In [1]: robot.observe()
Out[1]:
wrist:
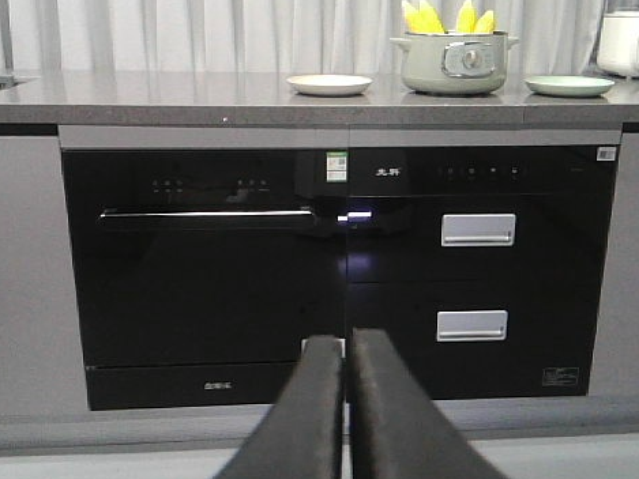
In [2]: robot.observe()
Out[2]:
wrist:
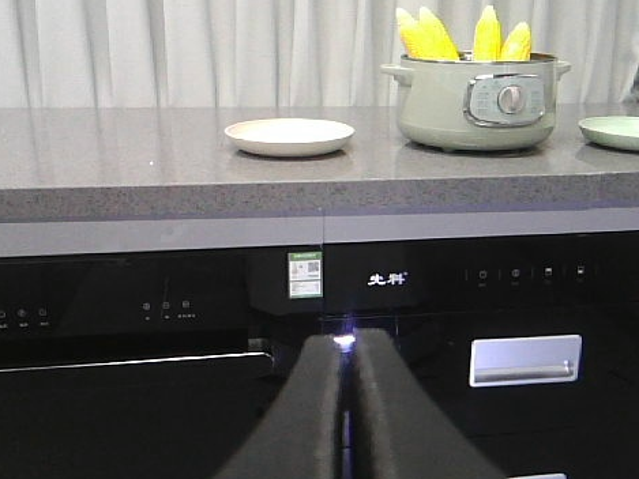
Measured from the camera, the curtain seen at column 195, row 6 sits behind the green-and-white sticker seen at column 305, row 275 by 0.5 meters.
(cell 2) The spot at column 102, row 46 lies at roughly 1.4 meters from the camera.
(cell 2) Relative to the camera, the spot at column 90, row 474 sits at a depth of 0.9 meters.
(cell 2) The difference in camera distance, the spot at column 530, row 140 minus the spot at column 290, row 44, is -0.4 meters.
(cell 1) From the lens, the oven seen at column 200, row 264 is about 1.5 meters away.
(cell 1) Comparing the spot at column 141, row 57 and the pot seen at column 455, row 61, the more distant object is the spot at column 141, row 57.
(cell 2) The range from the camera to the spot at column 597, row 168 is 0.9 meters.
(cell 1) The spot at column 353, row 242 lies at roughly 1.5 meters from the camera.
